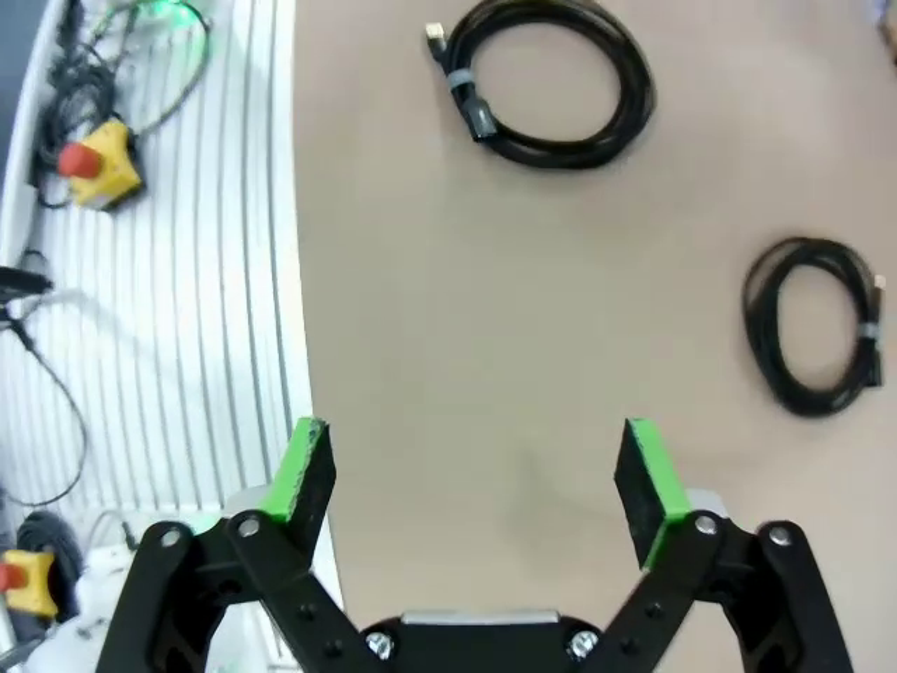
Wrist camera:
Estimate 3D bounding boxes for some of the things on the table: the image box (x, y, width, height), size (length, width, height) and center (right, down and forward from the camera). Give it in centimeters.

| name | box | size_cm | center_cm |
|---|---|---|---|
| coiled black cable | [741, 237, 143, 181] | [14.8, 13.2, 1.8] | [28.0, -0.9, 30.9] |

